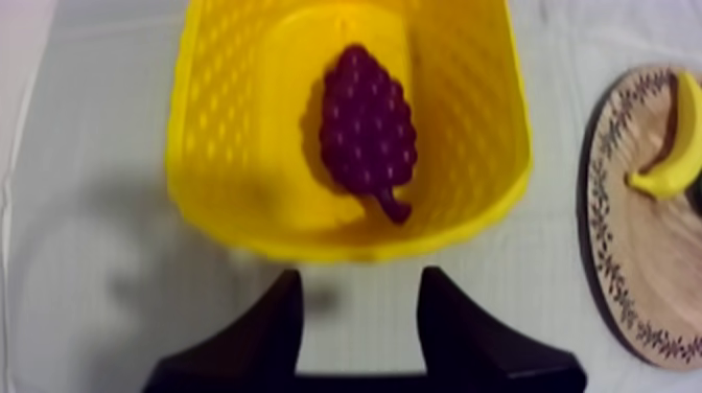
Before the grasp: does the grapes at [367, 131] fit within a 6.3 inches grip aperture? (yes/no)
Yes

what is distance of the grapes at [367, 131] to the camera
10.6 inches

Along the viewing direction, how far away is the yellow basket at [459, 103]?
10.8 inches

